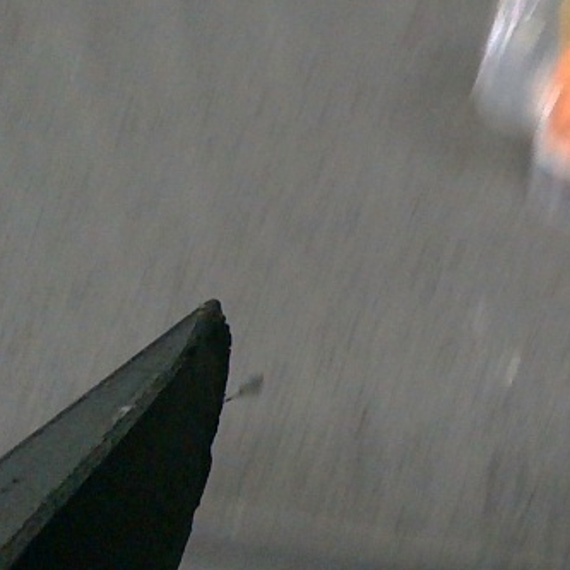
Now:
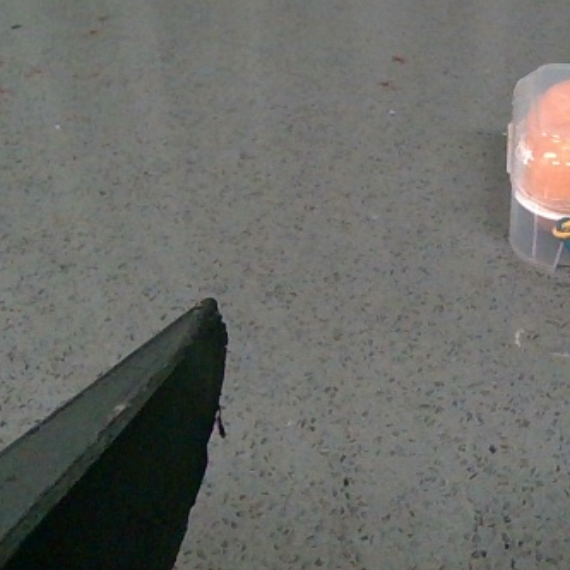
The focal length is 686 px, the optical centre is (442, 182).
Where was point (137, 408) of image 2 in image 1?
on the gripper
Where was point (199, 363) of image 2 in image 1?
on the gripper
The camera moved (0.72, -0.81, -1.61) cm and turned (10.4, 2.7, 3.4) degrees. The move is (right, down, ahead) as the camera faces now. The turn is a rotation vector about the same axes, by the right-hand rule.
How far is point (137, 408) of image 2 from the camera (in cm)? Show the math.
In image 1: it moves with the camera, so can't triangulate
Depth by eye ≈ 7.5 cm
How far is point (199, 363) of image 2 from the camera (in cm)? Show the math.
In image 1: it moves with the camera, so can't triangulate
Depth by eye ≈ 8.9 cm
